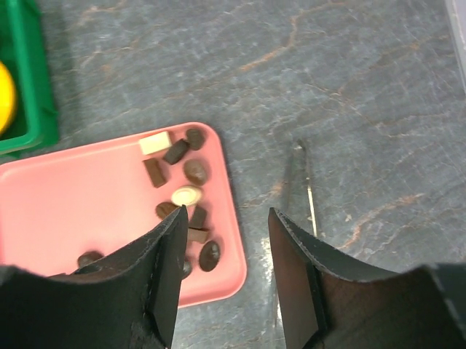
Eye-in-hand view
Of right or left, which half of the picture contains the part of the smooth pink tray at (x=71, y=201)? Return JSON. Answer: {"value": "left"}
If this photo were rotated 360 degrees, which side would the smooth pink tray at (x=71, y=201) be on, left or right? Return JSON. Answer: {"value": "left"}
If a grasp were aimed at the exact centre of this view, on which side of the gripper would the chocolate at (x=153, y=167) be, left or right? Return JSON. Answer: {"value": "left"}
